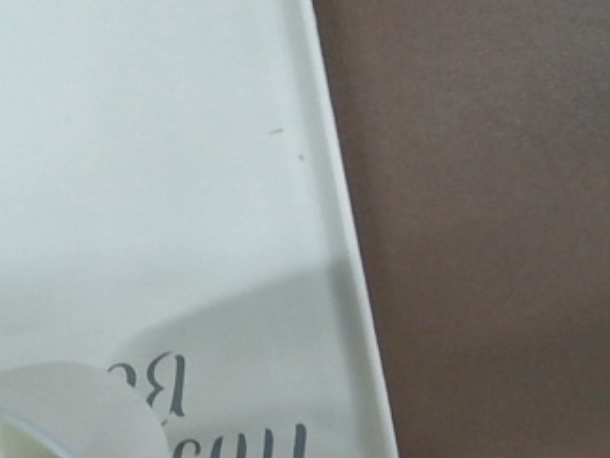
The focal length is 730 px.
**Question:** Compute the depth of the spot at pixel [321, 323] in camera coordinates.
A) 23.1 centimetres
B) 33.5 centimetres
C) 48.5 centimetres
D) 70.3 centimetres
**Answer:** A

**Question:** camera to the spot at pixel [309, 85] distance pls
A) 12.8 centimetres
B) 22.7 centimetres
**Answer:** B

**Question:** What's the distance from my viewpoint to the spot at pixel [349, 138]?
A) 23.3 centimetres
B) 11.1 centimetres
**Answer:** A

